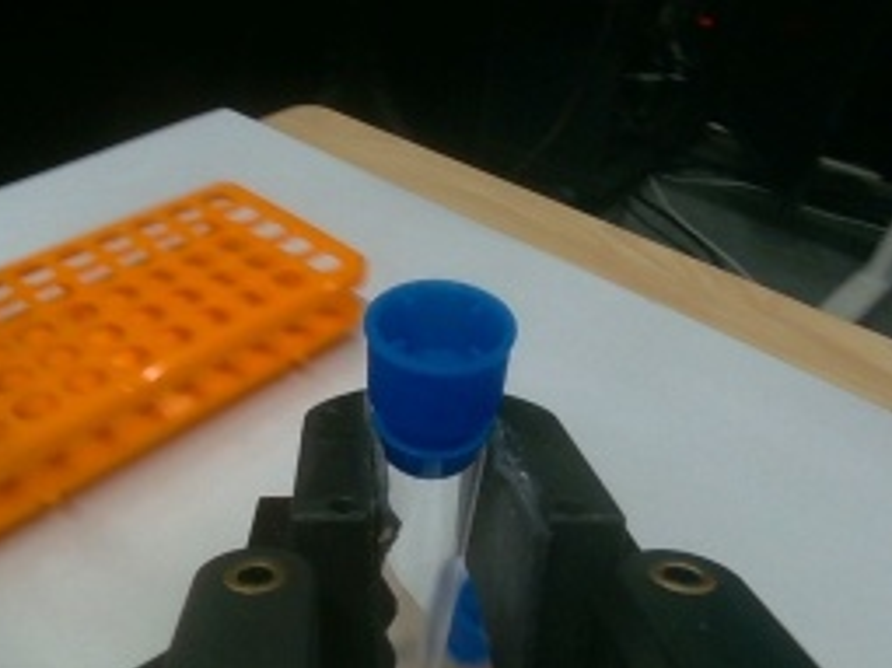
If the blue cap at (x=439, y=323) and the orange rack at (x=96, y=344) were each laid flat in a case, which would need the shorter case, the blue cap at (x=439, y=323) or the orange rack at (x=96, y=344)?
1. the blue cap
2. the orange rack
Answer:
1
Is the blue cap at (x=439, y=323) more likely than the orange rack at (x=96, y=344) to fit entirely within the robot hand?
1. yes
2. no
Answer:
1
